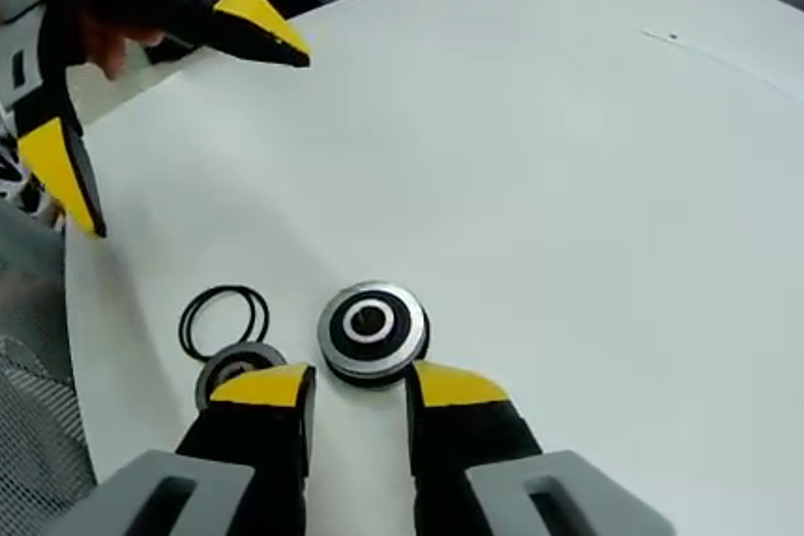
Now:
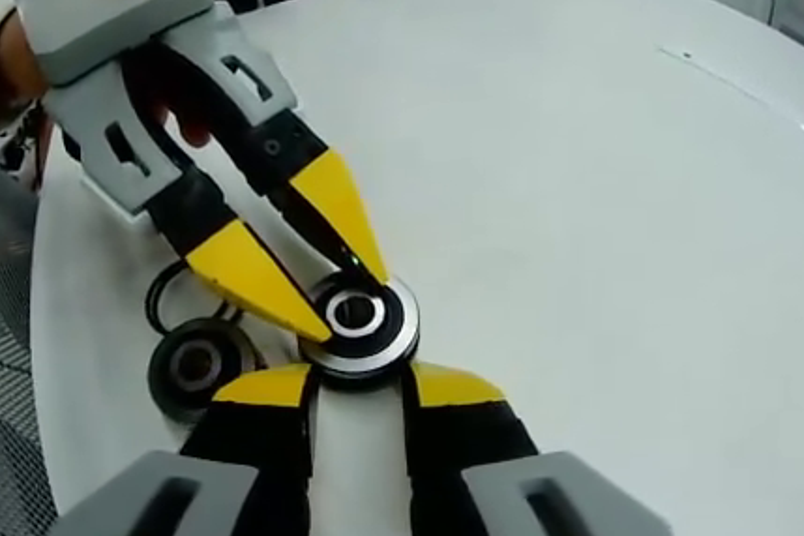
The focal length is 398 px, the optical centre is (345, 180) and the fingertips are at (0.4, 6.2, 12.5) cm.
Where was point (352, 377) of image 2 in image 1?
[361, 378]
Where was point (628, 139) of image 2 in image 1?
[617, 130]
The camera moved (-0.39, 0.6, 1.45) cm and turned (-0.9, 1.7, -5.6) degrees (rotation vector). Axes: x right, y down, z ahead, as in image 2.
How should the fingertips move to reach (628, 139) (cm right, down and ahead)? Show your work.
Match in image 1: (617, 130)
Lens distortion: too large to triangulate
Depth by eye ≈ 20.7 cm
Right of the camera ≈ 18.1 cm
Down from the camera ≈ -2.6 cm
Offset = (right, down, depth) − fingertips = (18.1, -2.6, 20.7) − (0.4, 6.2, 12.5) = (17.7, -8.8, 8.2) cm
Between the fingers? no
